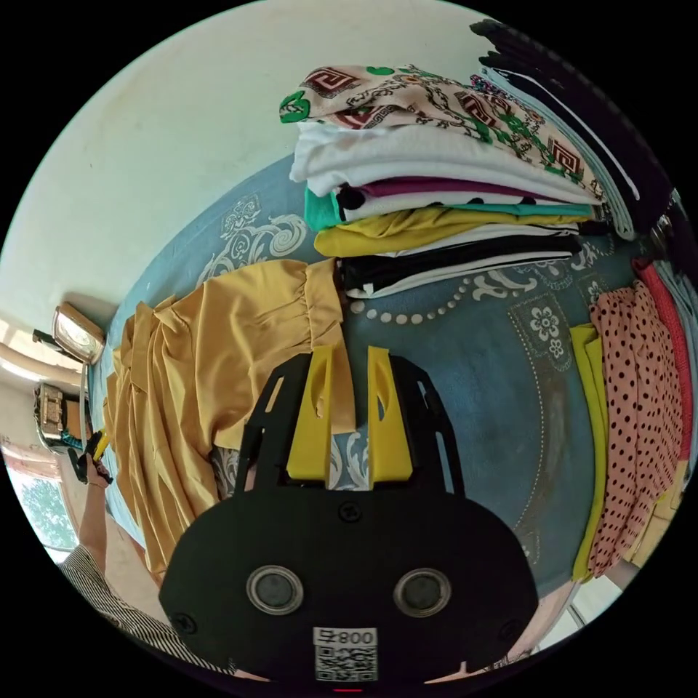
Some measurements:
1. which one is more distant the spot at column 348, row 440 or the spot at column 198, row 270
The spot at column 198, row 270.
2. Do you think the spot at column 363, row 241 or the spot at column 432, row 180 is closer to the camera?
The spot at column 432, row 180.
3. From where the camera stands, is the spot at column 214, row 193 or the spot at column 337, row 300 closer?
The spot at column 337, row 300.
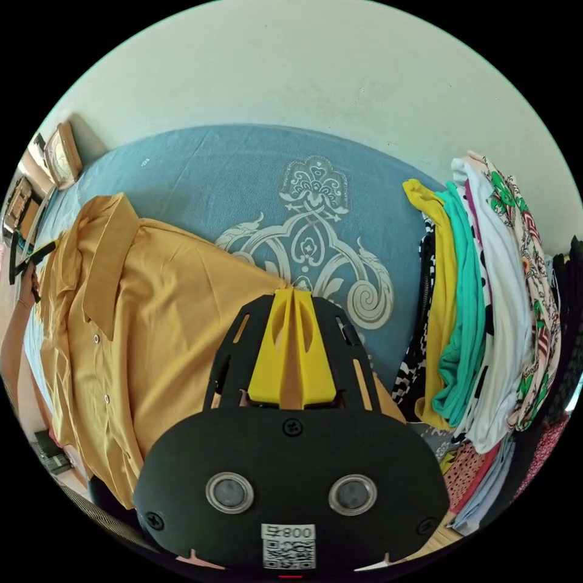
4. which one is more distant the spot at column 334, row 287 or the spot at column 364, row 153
The spot at column 364, row 153.
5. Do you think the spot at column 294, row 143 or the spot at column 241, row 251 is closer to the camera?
The spot at column 241, row 251.
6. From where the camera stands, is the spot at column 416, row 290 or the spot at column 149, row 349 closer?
The spot at column 149, row 349.
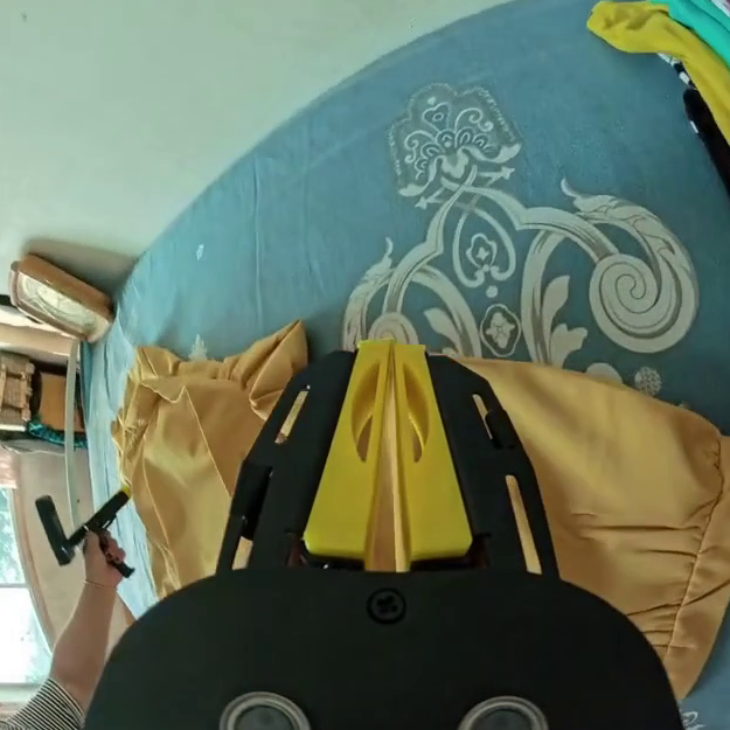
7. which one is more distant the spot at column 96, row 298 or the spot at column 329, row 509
The spot at column 96, row 298.
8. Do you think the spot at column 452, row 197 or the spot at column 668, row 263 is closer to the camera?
The spot at column 668, row 263.
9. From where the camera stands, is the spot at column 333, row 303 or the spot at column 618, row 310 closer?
The spot at column 618, row 310.
